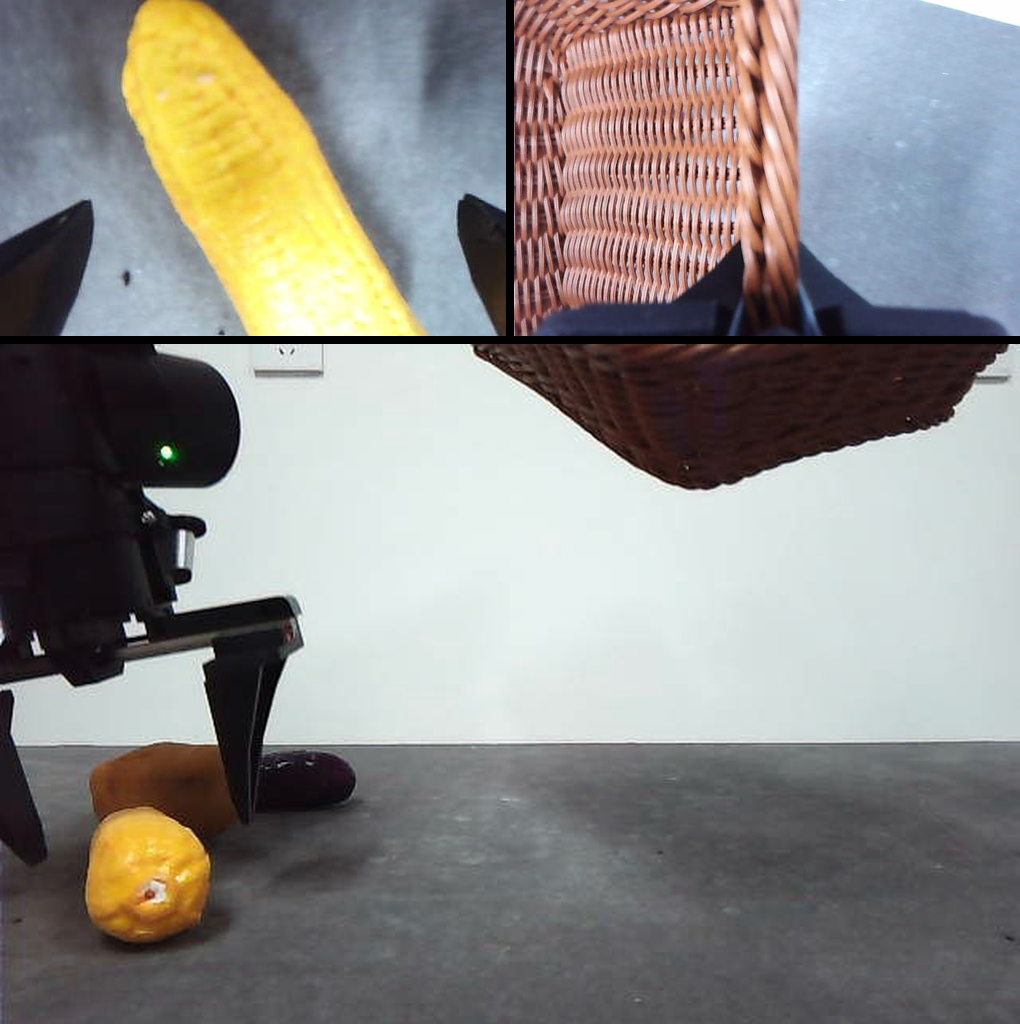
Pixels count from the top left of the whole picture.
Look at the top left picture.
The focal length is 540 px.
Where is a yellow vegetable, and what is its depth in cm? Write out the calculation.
Position in the image: (270, 223)
Edges: (200, 246), (331, 173)
Size in the image = sqrt((331 - 200)**2 + (246 - 173)**2) = 150 px
Actual size ~ 3.7 cm
Distance from the camera = focal length * actual size / size in the image = 540 * 3.7 / 150 = 13.3 cm
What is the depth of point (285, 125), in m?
0.129
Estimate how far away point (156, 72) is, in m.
0.122
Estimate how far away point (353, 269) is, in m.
0.128
